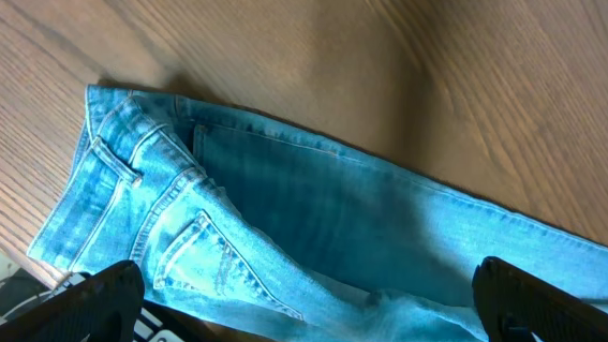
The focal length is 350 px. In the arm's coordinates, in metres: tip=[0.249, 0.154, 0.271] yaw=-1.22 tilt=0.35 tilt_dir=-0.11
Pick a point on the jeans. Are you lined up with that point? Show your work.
Jeans: pixel (293, 240)
Going straight down, the gripper lands at: (265, 149)
Offset right in the picture ≈ 0.030 m
Offset up in the picture ≈ -0.104 m
Picture right, in the arm's axes = (cos(yaw), sin(yaw)) = (cos(-1.22), sin(-1.22)) = (0.344, -0.939)
Picture up, in the arm's axes = (-sin(yaw), cos(yaw)) = (0.939, 0.344)
Move = offset right × picture right + offset up × picture up = 0.030 × (0.344, -0.939) + (-0.104) × (0.939, 0.344) = (-0.087, -0.064) m
Goal = tip + move = (0.249, 0.154) + (-0.087, -0.064) = (0.162, 0.090) m
Length of the move = √((-0.087)² + (-0.064)²) = 0.108 m
Lined up (within 0.02 m)? 0.108 ≥ 0.02, so no
